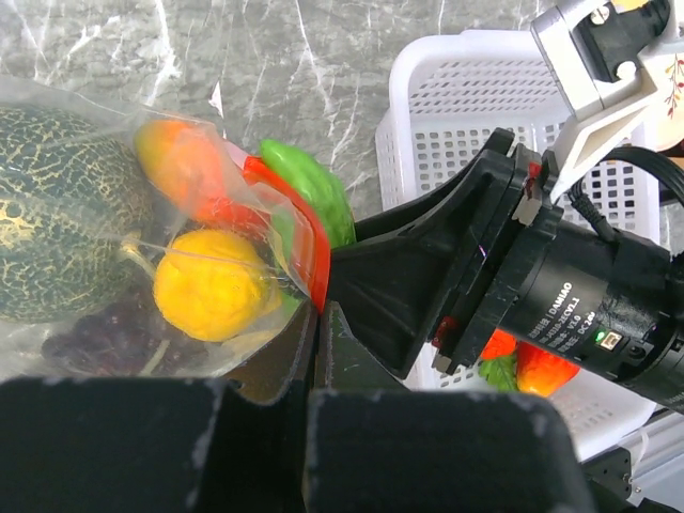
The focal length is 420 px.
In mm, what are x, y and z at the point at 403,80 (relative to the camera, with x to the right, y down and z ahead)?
(41, -116, 271)

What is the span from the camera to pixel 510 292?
0.158 meters

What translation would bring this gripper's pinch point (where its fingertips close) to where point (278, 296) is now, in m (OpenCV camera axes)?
(-0.027, 0.002, 0.076)

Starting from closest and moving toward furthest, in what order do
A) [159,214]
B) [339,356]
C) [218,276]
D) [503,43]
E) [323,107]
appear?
[339,356] < [218,276] < [159,214] < [503,43] < [323,107]

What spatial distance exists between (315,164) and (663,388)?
17.7 cm

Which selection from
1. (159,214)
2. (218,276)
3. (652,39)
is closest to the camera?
(652,39)

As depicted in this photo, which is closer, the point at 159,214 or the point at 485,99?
the point at 159,214

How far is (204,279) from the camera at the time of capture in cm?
21.6

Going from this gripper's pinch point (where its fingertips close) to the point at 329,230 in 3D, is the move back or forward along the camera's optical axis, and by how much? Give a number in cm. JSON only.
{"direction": "forward", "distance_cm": 6.4}

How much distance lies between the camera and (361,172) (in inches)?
14.94

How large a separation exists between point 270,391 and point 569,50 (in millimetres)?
147

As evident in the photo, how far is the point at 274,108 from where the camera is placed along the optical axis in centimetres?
34.5

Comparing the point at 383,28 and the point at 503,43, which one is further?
the point at 383,28

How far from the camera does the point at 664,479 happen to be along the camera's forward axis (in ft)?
1.944

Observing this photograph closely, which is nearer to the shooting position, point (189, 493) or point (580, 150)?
point (189, 493)

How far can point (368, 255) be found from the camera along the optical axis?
7.19 inches

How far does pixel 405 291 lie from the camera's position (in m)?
0.180

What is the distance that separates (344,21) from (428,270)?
0.943 feet

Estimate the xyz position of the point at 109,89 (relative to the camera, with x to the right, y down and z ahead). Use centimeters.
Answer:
(-16.7, -12.3, 29.9)

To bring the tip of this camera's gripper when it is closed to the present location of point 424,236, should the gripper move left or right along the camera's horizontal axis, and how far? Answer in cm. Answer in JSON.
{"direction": "right", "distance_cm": 3.8}

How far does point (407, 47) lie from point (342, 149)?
115mm

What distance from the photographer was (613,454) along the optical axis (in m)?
0.533

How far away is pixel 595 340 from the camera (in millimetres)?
163

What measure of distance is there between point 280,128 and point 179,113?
0.080 metres

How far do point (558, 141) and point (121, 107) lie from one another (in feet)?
0.950

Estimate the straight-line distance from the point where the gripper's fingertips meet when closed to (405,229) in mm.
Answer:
49

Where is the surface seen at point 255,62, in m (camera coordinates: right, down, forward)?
(-0.068, -0.159, 0.337)
